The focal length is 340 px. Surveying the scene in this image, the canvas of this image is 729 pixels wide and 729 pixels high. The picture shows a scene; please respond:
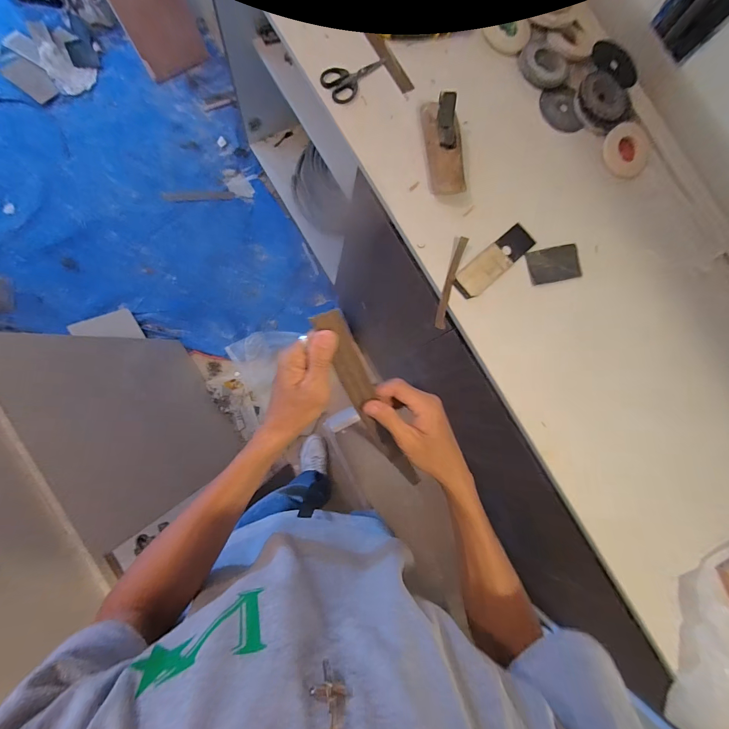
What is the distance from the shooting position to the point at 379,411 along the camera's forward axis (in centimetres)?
37.2

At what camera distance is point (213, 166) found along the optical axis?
1516 mm

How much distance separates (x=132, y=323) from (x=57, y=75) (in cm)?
120.0

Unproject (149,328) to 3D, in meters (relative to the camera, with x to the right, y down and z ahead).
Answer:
(-0.851, -0.142, 1.356)

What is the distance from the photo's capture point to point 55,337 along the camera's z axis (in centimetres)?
83.1

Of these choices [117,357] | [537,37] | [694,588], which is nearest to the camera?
[694,588]

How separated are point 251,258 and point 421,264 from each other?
3.584 ft

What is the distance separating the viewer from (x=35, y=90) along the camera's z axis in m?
1.48

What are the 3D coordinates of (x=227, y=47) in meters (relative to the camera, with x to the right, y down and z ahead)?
(-0.455, -1.055, 1.141)

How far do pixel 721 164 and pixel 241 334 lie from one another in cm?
142.0

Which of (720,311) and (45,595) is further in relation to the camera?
(720,311)

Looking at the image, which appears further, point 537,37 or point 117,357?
point 117,357

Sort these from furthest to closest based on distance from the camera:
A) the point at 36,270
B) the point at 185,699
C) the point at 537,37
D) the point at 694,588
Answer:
the point at 36,270, the point at 537,37, the point at 694,588, the point at 185,699

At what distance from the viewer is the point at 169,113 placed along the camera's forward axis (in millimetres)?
1513

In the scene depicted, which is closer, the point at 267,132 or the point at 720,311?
the point at 720,311

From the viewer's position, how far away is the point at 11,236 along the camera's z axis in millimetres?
1363

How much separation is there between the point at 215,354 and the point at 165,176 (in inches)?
31.76

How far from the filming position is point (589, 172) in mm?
665

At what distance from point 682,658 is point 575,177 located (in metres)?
0.86

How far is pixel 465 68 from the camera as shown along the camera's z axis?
652mm

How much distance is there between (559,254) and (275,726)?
70.1 centimetres

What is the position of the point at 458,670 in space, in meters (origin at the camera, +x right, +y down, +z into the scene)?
(0.060, 0.196, 0.219)

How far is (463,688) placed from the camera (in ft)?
0.68
